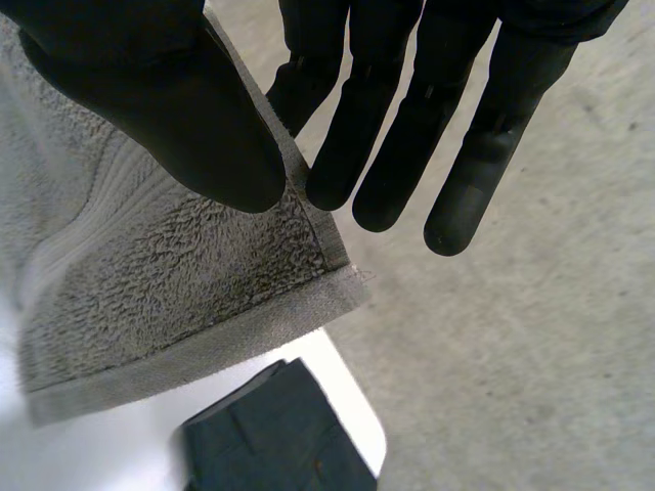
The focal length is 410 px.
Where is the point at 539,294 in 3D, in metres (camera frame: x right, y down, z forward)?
(0.348, 0.084, 0.645)

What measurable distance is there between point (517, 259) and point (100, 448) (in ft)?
2.002

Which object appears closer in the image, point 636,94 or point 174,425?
point 174,425

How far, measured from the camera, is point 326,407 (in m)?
0.500

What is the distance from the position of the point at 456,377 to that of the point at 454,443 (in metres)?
0.127

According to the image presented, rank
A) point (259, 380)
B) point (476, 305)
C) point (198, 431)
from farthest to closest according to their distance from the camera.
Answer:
point (476, 305) > point (259, 380) > point (198, 431)

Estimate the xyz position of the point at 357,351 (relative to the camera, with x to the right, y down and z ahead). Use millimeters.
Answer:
(64, 209, 771)

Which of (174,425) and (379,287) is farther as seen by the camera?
(379,287)

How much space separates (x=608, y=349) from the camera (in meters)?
0.621

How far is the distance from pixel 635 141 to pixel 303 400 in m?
0.586

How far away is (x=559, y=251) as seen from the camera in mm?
628

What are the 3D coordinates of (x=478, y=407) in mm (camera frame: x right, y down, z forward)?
(271, 291, 703)

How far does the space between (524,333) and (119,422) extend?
597mm

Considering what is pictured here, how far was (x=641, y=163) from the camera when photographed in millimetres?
577

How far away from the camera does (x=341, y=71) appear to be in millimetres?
713

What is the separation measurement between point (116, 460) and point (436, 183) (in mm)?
576

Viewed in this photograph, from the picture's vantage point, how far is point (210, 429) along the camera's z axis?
37.6 cm

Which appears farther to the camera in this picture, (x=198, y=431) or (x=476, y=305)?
(x=476, y=305)

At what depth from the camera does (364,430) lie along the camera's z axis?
711 millimetres

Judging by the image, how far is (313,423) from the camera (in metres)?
0.468

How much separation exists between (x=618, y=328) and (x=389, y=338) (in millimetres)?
360

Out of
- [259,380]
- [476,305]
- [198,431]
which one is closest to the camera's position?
[198,431]

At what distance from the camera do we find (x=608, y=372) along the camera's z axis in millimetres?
625
